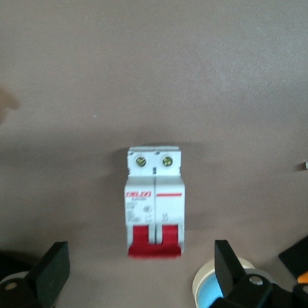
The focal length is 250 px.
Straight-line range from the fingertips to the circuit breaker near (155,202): 3.7 centimetres.
